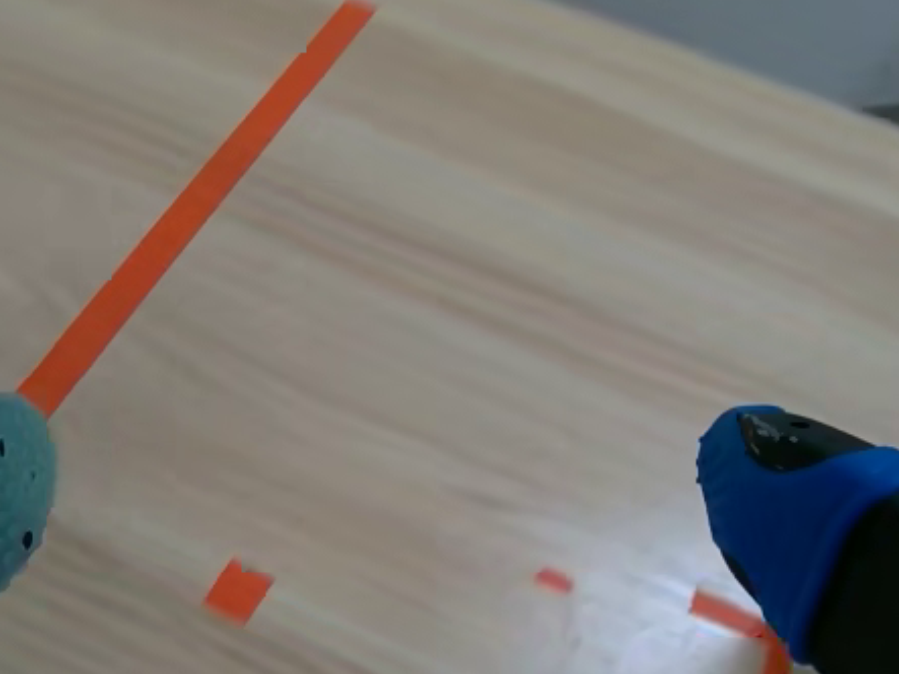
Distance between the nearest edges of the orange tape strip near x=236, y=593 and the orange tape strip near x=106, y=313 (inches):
4.0
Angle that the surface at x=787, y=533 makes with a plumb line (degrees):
7
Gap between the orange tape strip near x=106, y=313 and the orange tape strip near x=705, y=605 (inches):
10.4
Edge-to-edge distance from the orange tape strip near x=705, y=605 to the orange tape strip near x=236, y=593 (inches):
6.4
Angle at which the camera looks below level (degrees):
57
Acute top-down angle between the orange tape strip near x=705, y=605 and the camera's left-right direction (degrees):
22
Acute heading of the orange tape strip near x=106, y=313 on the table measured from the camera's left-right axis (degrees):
66
